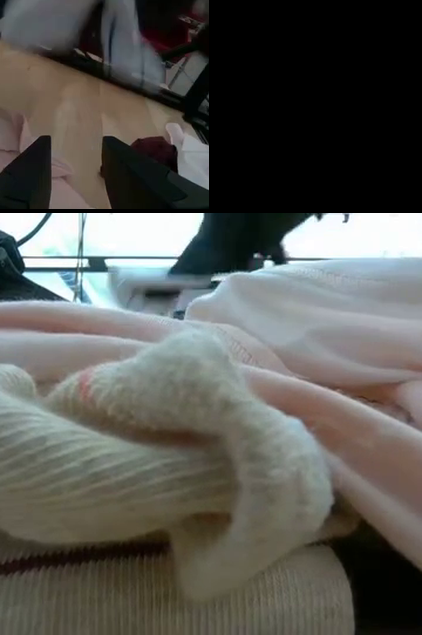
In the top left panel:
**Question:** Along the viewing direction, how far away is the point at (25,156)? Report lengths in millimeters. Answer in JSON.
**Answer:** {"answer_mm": 81}

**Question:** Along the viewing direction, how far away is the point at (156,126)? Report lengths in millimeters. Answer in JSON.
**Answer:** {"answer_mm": 614}

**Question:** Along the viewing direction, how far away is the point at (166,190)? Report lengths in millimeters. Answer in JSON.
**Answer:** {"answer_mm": 68}

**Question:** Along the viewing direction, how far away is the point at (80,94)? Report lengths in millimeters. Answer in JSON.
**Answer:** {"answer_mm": 580}

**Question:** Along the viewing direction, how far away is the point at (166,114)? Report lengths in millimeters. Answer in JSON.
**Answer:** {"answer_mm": 697}

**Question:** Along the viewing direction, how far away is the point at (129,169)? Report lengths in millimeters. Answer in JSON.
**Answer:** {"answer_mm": 80}

